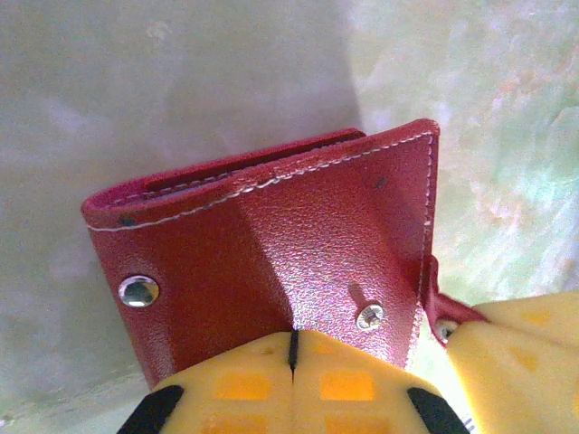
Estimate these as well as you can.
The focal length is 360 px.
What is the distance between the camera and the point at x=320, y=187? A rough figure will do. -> 0.08 meters.
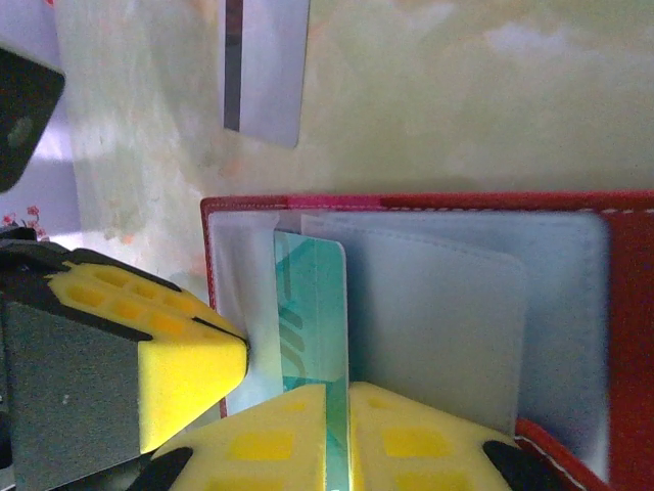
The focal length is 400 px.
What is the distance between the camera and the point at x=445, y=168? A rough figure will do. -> 0.08 meters.
